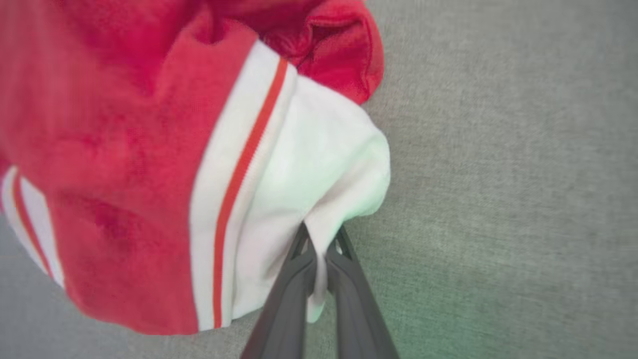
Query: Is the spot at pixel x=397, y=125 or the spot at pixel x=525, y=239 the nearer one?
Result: The spot at pixel x=525, y=239
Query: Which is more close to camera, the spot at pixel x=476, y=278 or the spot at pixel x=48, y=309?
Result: The spot at pixel x=476, y=278
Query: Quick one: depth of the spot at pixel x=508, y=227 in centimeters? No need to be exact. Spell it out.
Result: Eleven centimetres
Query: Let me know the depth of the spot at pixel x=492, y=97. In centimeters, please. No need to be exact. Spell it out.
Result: Thirteen centimetres
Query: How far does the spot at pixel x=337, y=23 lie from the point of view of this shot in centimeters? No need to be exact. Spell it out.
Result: Eleven centimetres
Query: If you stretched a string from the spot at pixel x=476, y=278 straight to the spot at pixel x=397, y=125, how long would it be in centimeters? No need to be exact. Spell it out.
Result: Eight centimetres
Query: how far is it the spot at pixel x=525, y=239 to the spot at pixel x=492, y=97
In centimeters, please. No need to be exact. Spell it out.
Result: Eight centimetres
